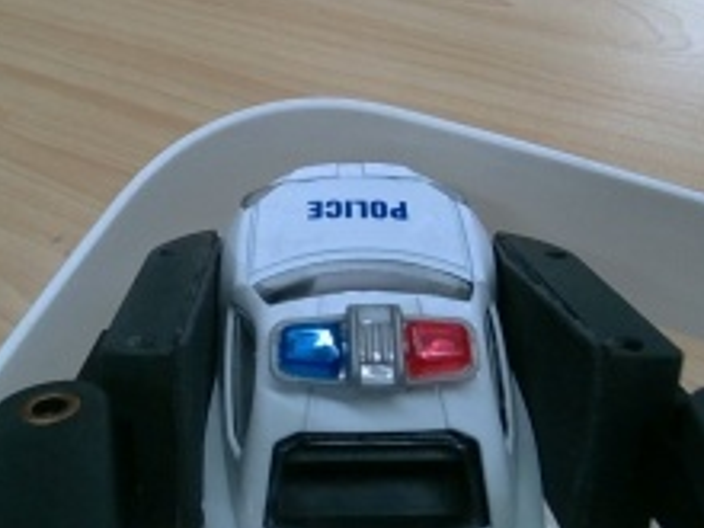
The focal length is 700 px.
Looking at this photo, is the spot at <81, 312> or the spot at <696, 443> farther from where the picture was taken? The spot at <81, 312>.
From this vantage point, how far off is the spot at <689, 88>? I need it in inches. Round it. 12 inches.
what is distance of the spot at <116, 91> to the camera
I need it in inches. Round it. 13 inches.
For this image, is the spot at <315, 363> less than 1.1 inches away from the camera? No.
